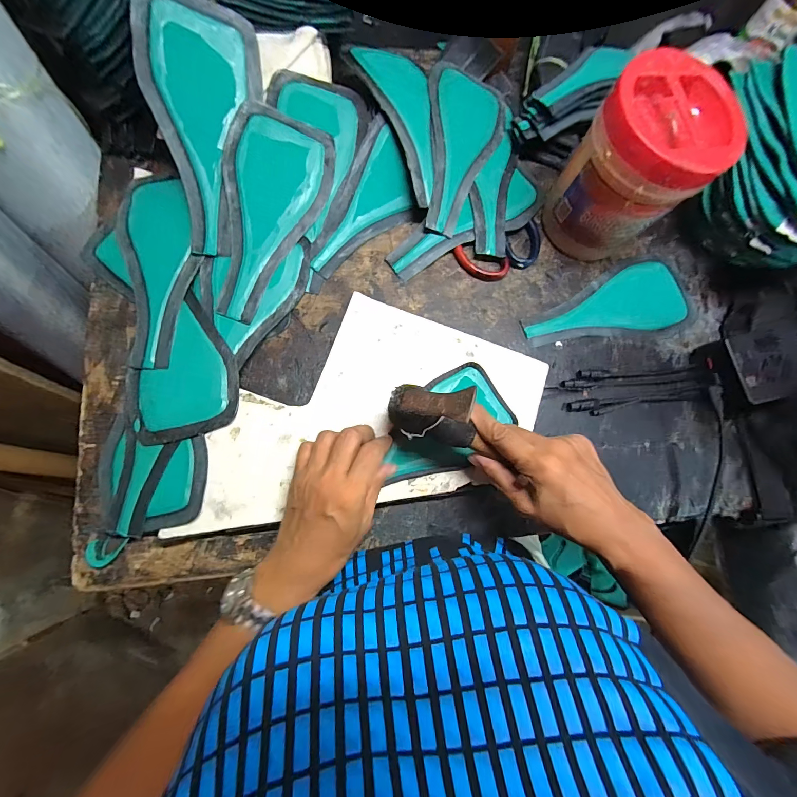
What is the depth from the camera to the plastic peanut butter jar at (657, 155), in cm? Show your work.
Edges: (707, 64), (582, 261)
Actual size parallel to the image plane ≈ 24.0 cm
Size in pixels = √((707 − 582)² + (261 − 64)²) = 233 px
Focal length ≈ 340 px
Distance = focal length × actual size ÷ size in pixels = 340 × 24.0 ÷ 233 = 35.0 cm
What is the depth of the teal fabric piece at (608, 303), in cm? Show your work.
Edges: (523, 327), (688, 303)
Actual size parallel to the image plane ≈ 19.9 cm
Size in pixels = √((688 − 523)² + (327 − 303)²) = 167 px
Distance = focal length × actual size ÷ size in pixels = 340 × 19.9 ÷ 167 = 40.5 cm
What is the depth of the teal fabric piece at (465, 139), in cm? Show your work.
Edges: (452, 66), (449, 237)
Actual size parallel to the image plane ≈ 20.0 cm
Size in pixels = √((452 − 449)² + (237 − 66)²) = 171 px
Distance = focal length × actual size ÷ size in pixels = 340 × 20.0 ÷ 171 = 39.8 cm
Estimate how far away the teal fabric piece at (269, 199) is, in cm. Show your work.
Edges: (257, 102), (247, 323)
Actual size parallel to the image plane ≈ 23.0 cm
Size in pixels = √((257 − 247)² + (323 − 102)²) = 221 px
Distance = focal length × actual size ÷ size in pixels = 340 × 23.0 ÷ 221 = 35.4 cm
